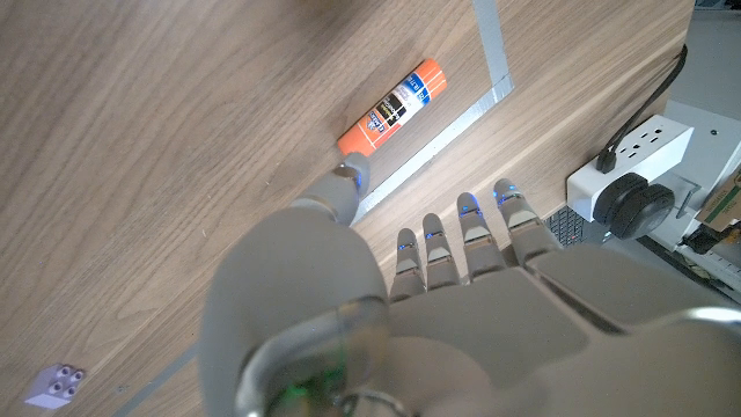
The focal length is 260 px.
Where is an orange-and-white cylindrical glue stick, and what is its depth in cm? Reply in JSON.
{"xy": [420, 87], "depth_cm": 21.4}
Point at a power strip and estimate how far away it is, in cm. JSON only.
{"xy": [652, 150], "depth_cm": 34.3}
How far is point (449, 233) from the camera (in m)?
0.382
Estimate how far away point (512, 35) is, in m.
0.235
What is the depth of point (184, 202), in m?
0.234
